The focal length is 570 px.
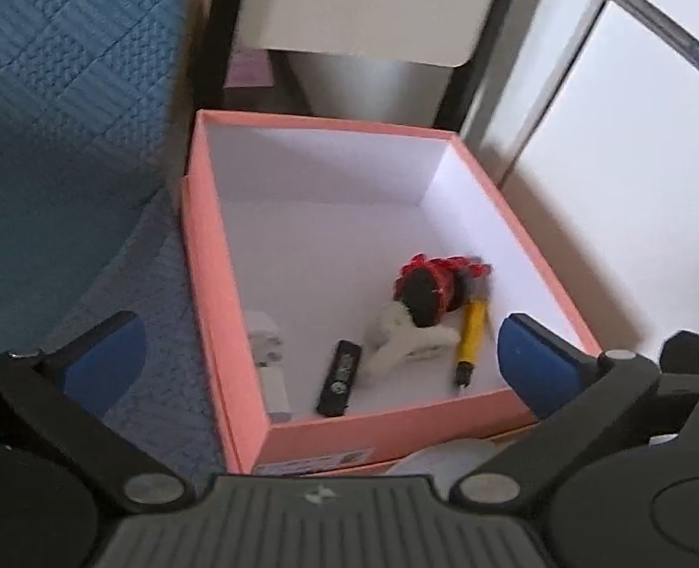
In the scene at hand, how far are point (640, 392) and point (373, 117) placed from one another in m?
1.037

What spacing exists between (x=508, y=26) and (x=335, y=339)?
0.449m

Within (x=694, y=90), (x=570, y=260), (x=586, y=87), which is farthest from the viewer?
(x=570, y=260)

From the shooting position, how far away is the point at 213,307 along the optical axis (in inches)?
18.63

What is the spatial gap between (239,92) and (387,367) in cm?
94.3

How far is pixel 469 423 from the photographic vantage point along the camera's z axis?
1.417 feet

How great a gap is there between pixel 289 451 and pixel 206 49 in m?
0.375

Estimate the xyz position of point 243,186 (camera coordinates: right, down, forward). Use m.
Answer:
(-0.117, -0.107, 0.620)

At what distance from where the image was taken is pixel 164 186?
0.608m

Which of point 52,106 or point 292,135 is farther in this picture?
point 292,135

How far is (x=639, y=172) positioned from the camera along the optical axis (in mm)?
548

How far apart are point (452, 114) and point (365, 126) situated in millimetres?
136

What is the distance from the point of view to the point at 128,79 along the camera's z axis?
0.496 metres

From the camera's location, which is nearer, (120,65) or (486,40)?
(120,65)

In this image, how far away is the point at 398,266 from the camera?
2.120ft

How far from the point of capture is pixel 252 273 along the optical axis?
1.880 ft

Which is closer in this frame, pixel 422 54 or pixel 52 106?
pixel 52 106

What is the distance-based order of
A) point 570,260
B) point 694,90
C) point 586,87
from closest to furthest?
point 694,90
point 586,87
point 570,260

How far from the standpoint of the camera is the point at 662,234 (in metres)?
0.540

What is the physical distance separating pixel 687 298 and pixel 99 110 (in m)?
0.629

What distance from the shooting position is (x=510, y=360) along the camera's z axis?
14.1 cm

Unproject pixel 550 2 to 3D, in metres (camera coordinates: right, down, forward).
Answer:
(0.245, -0.325, 0.592)

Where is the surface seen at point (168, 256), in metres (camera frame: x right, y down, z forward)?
(-0.184, -0.025, 0.564)
